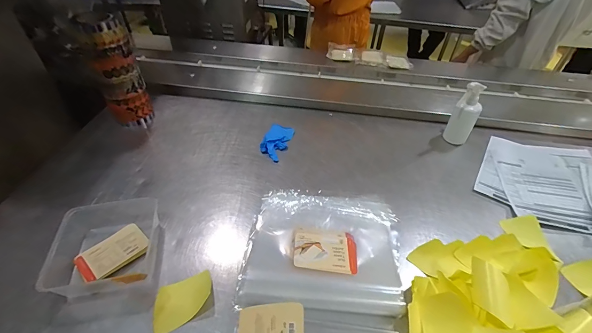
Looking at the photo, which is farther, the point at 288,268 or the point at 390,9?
the point at 390,9

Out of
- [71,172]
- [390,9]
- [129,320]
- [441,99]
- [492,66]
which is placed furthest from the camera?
[390,9]

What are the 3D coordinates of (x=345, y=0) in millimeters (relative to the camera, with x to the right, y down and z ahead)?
(236, -794, 1429)

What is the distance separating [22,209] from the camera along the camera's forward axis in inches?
30.65

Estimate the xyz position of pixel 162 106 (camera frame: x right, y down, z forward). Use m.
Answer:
(-0.455, -0.204, 1.024)

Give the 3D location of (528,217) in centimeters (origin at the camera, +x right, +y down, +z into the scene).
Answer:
(57.6, 12.6, 74.2)

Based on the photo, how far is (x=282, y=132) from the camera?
3.136 ft

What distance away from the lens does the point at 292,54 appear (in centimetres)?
165.4

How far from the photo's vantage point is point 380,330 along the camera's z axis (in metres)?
0.572

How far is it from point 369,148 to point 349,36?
86.5cm

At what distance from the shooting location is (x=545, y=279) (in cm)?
60.8

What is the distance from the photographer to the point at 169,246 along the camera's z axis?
680mm

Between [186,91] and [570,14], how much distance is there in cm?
161.5

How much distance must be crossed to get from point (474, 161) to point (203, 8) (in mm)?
1226

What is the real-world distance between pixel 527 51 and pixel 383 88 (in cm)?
70.7

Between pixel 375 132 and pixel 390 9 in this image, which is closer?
pixel 375 132

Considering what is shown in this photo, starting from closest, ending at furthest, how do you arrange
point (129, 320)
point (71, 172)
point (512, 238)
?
point (129, 320) < point (512, 238) < point (71, 172)

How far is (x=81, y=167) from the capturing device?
87.5cm

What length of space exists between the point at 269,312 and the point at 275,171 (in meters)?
0.523

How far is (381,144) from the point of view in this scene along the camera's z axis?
992 millimetres

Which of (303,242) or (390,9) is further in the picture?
(390,9)

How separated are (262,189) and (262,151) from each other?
0.135 metres

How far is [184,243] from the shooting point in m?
0.695
